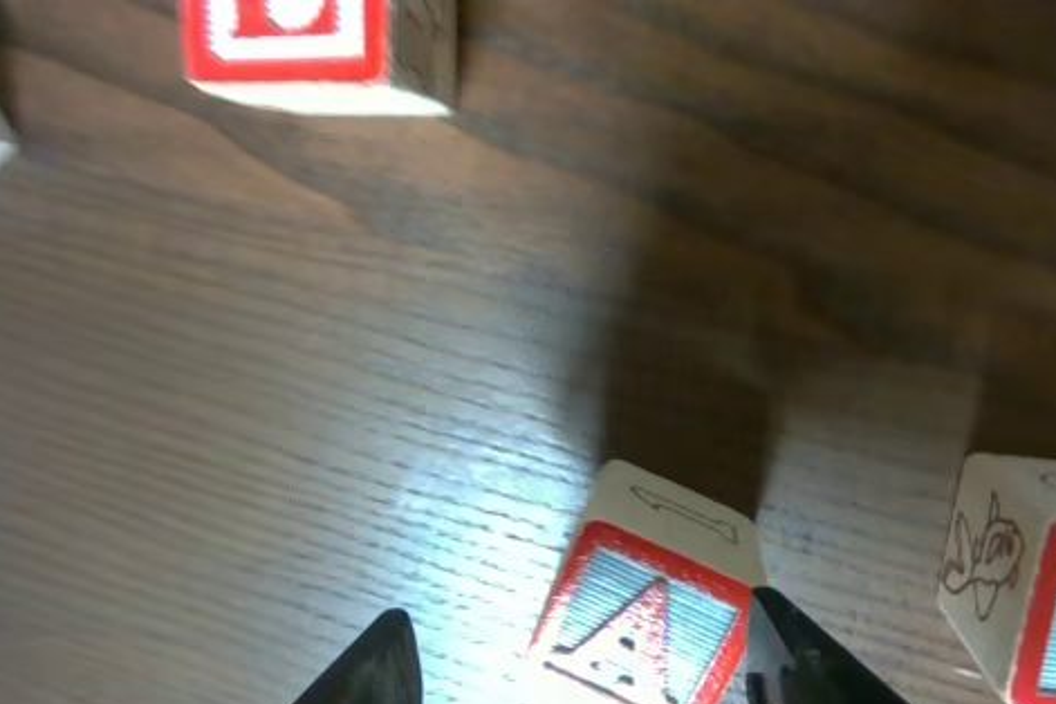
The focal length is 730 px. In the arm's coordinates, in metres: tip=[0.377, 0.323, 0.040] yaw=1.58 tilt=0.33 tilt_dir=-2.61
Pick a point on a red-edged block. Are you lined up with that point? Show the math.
Red-edged block: pixel (642, 631)
Going straight down, the gripper lands at: (577, 619)
Offset right in the picture ≈ 0.009 m
Offset up in the picture ≈ -0.001 m
Picture right, in the arm's axes = (cos(yaw), sin(yaw)) = (cos(1.58), sin(1.58)) = (-0.009, 1.000)
Picture up, in the arm's axes = (-sin(yaw), cos(yaw)) = (-1.000, -0.009)
Move = offset right · picture right + offset up · picture up = 0.009 · (-0.009, 1.000) + (-0.001) · (-1.000, -0.009) = (0.001, 0.009) m
New position = tip + move = (0.377, 0.323) + (0.001, 0.009) = (0.378, 0.332) m
Distance to move = √(0.001² + 0.009²) = 0.009 m
Lined up (within 0.02 m)? 0.009 < 0.02, so yes
